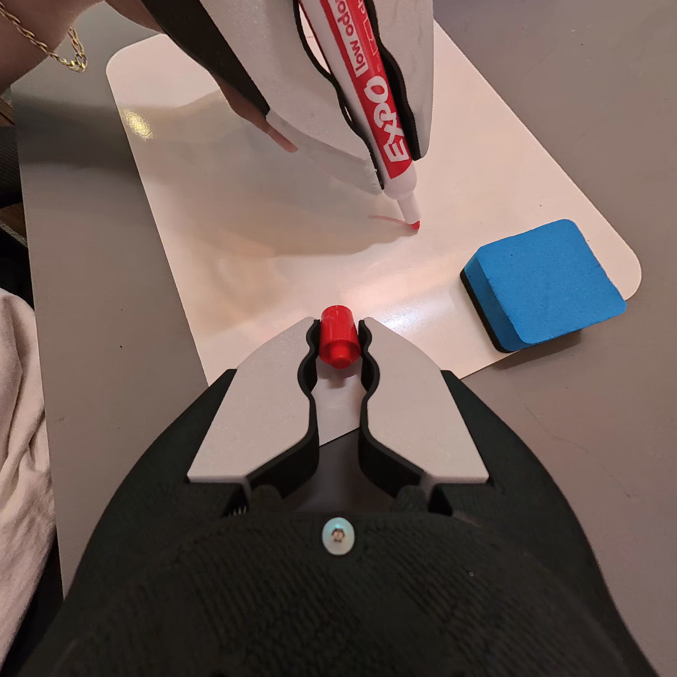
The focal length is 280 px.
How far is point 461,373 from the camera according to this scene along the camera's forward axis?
14.0 centimetres

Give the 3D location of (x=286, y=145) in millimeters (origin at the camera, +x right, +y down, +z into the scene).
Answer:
(-25, -92, 135)

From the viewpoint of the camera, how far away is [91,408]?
0.148 meters

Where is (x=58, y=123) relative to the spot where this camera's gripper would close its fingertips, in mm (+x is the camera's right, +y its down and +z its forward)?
(-201, -146, 58)

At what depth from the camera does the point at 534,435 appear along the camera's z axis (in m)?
0.132

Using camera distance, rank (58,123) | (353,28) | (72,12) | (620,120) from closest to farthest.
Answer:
(353,28)
(72,12)
(620,120)
(58,123)

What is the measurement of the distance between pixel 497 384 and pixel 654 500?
3.03 inches

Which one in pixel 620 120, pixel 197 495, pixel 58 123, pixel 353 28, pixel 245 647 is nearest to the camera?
pixel 245 647

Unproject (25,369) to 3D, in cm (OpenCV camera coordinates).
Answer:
(-24.0, 2.3, 21.8)

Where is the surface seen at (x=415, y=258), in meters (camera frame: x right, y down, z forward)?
(0.043, -0.044, 0.158)

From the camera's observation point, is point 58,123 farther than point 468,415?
Yes

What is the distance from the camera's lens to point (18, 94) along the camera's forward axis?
213 mm

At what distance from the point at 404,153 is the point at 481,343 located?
0.314 ft

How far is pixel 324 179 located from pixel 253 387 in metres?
0.145

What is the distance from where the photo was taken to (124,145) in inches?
7.62

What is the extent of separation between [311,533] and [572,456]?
0.450 feet

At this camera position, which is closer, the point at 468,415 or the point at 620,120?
the point at 468,415

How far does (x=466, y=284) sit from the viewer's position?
5.96 inches

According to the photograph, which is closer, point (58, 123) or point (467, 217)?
point (467, 217)

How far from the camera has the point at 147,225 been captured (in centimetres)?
17.6

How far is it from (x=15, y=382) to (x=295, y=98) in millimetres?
270

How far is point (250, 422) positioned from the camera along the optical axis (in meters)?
0.076

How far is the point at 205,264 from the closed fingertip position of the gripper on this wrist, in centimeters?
8.8

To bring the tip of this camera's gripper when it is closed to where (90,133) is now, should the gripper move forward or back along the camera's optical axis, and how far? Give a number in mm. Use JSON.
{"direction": "forward", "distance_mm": 54}

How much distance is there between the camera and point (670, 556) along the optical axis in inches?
4.60

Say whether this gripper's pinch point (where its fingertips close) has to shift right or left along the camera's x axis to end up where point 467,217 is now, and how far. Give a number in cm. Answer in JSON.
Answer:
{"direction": "right", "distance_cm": 7.4}

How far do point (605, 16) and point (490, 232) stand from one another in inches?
7.68
